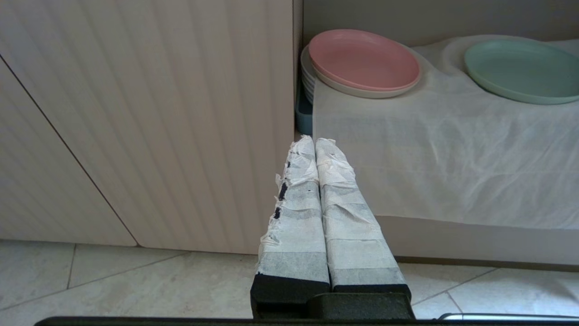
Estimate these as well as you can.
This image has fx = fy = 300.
Query: how far between the surface at (437,55) and the ribbed cabinet door at (149,117)
A. 550 mm B. 357 mm
Result: A
Query: How far off is the surface at (104,129) from whoever took this picture?
A. 330 mm B. 996 mm C. 690 mm D. 477 mm
Result: D
Query: From where the camera sits, does the surface at (437,55) lie nearer than the ribbed cabinet door at (149,117)?
A. No B. Yes
Result: A
Query: Is the surface at (401,79) out past 780 mm from the camera?
A. Yes B. No
Result: B
Query: Need depth of the surface at (509,68) from the camera.
A. 541 mm B. 292 mm C. 157 mm D. 85 mm
Result: A
